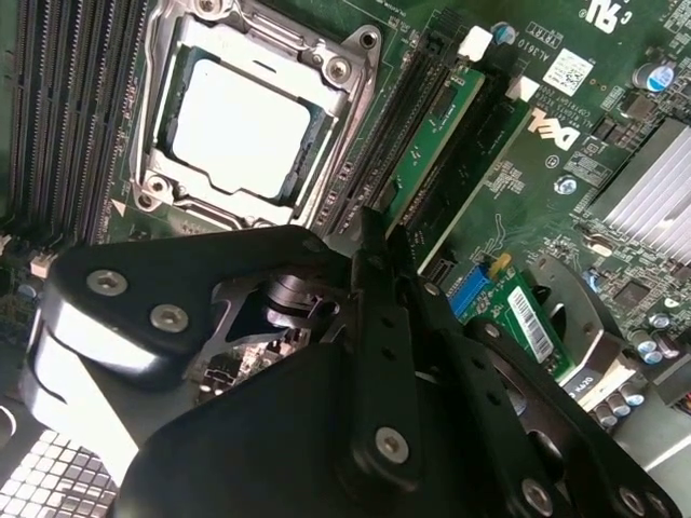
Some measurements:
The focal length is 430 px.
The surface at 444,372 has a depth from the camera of 9.5 centimetres.
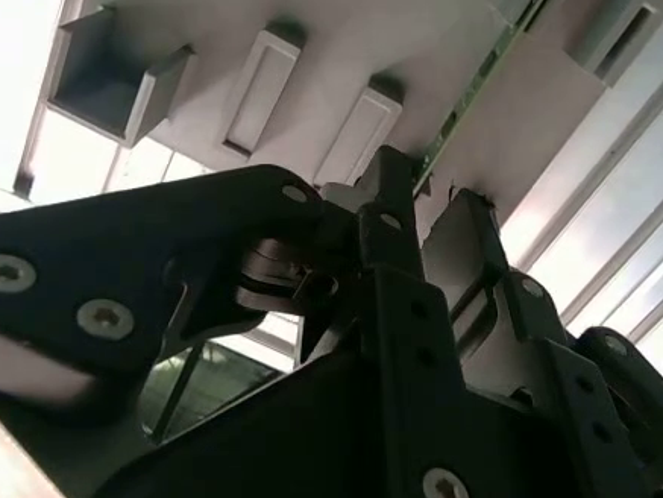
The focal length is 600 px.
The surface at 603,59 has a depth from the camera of 22.3 centimetres.
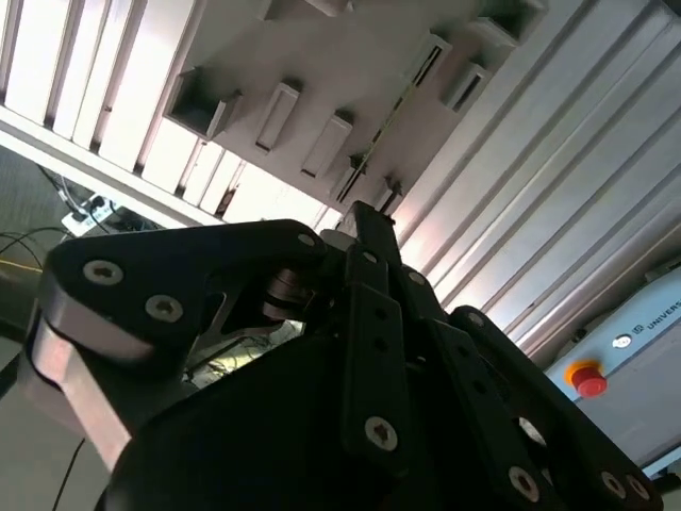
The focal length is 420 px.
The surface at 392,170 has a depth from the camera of 35.7 centimetres.
